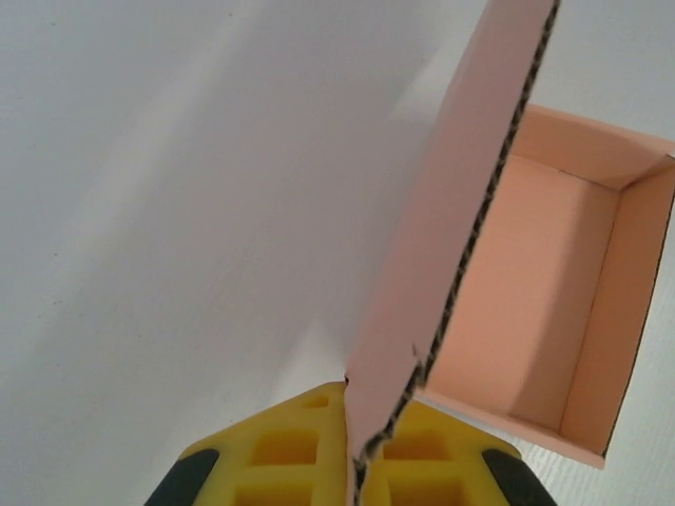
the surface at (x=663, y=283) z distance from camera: 8.7 in.
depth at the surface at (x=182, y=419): 8.2 in.
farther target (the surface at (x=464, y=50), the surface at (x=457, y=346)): The surface at (x=464, y=50).
